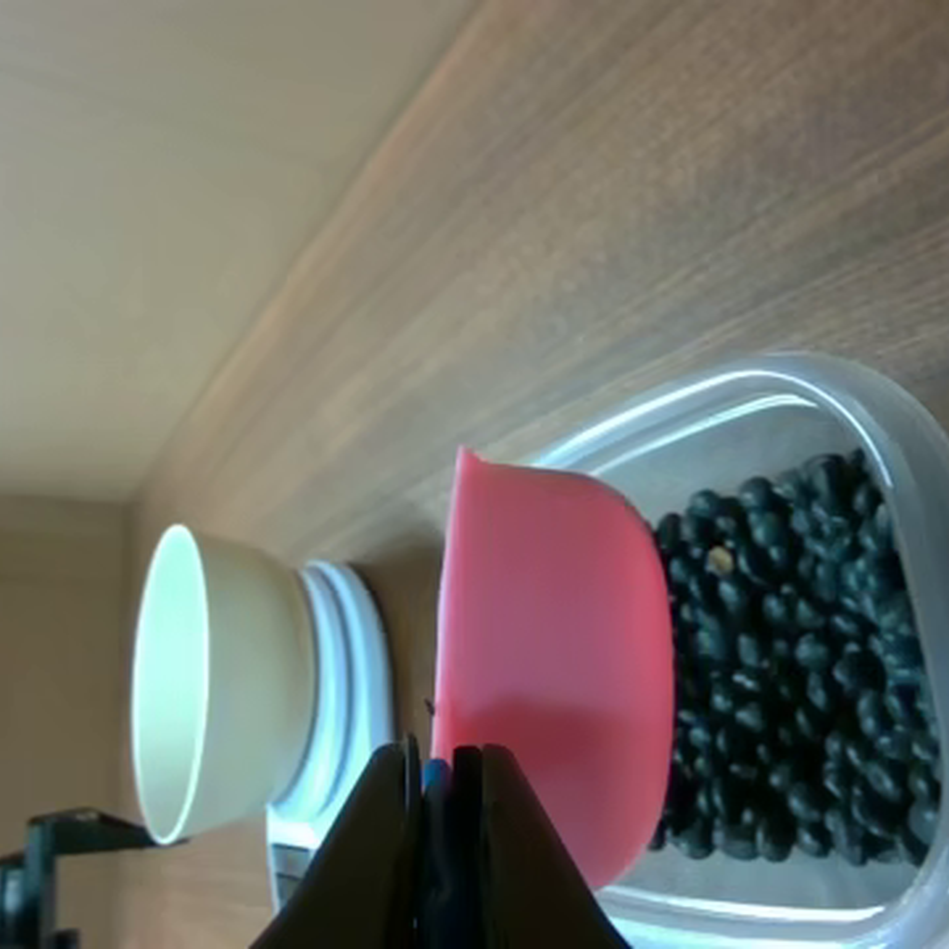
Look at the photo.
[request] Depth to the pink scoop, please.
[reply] 12.1 cm
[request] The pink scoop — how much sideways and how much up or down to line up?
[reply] Right 1.7 cm; up 0.3 cm
